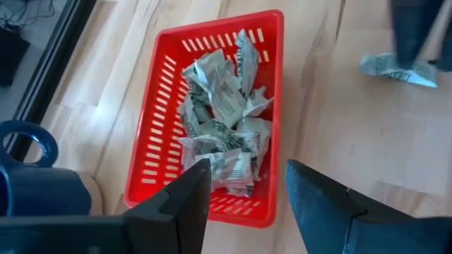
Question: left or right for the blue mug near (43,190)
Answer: left

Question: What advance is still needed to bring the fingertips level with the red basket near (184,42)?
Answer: approx. 12.7cm

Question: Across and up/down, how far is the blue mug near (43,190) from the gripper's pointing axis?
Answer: 16.8cm left / 6.0cm down

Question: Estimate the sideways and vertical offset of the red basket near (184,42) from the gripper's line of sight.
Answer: 5.0cm left / 5.9cm up

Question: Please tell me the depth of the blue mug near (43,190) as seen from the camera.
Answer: approx. 19.4cm

